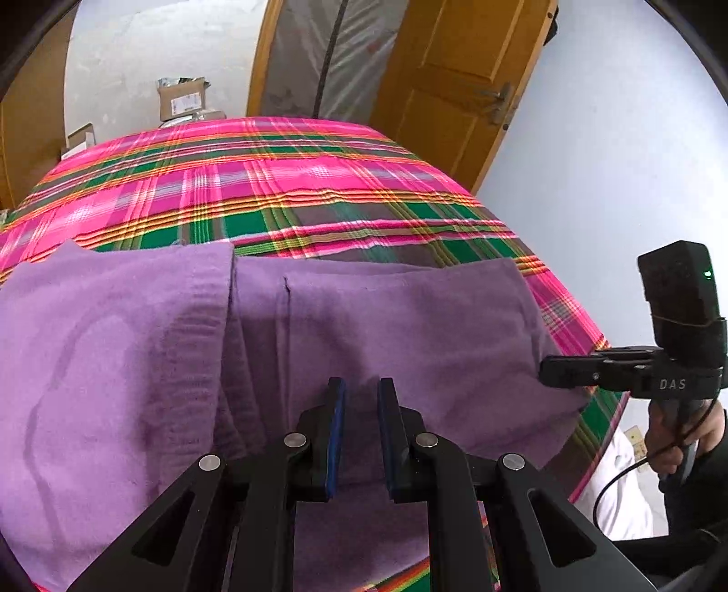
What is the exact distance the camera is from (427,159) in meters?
1.173

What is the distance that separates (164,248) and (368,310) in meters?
0.122

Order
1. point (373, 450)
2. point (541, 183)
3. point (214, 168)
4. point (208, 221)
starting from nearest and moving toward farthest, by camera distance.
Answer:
point (373, 450), point (208, 221), point (214, 168), point (541, 183)

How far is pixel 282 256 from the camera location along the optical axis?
0.199m

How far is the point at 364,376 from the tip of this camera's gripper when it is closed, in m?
0.005

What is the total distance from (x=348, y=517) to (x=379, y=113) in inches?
74.66

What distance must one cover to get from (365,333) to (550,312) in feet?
0.730

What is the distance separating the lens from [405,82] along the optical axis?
3.800 ft

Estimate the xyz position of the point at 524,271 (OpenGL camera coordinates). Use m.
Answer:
(0.189, 0.048, -0.286)

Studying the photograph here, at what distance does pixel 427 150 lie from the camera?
115.1cm

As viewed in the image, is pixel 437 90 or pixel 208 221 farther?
pixel 437 90

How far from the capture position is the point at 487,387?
0.479 feet

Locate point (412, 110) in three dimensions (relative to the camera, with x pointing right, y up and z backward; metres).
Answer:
(0.260, 1.065, -1.179)

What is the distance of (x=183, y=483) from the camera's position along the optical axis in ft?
0.177

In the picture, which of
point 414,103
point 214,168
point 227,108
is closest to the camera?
point 214,168

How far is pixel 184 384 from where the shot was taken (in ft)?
0.309

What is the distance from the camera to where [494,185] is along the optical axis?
94.1 centimetres

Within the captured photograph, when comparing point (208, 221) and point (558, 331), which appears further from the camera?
point (558, 331)

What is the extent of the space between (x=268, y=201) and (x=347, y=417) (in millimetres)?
217

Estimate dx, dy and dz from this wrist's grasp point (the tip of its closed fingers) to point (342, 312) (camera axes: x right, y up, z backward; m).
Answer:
(-0.010, 0.035, -0.015)

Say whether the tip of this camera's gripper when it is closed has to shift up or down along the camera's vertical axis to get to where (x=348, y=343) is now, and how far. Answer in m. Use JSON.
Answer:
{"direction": "up", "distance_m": 0.020}

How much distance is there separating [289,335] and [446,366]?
3.34 inches

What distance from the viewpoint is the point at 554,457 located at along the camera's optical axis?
0.455ft

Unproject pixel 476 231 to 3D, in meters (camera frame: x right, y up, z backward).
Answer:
(0.141, 0.101, -0.317)

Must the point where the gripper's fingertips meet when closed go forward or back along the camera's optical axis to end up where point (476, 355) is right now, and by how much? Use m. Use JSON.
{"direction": "forward", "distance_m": 0.026}

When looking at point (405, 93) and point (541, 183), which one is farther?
point (405, 93)

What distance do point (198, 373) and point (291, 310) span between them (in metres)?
0.057
